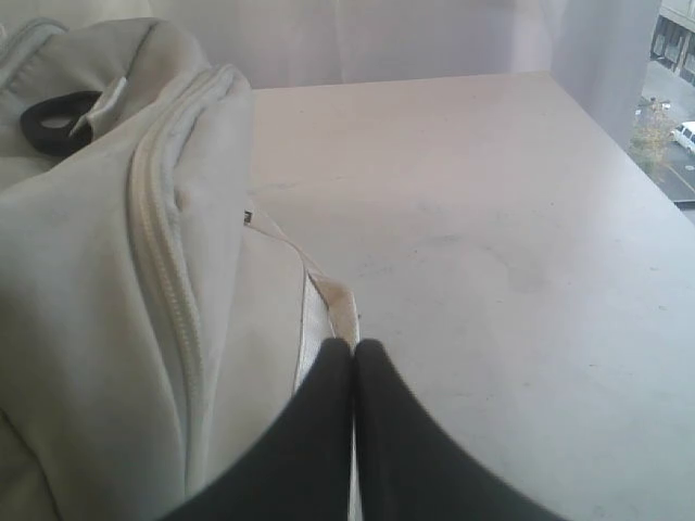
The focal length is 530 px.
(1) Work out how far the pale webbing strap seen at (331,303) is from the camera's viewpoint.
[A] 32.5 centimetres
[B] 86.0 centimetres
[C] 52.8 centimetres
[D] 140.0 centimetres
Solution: [A]
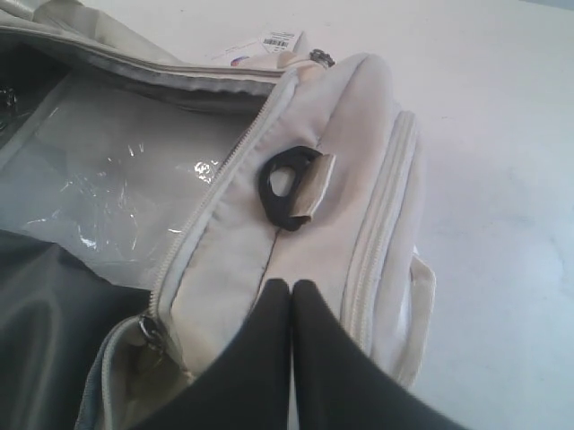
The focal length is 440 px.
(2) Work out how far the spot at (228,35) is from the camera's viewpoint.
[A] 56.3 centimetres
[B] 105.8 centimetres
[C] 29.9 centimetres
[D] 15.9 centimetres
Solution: [A]
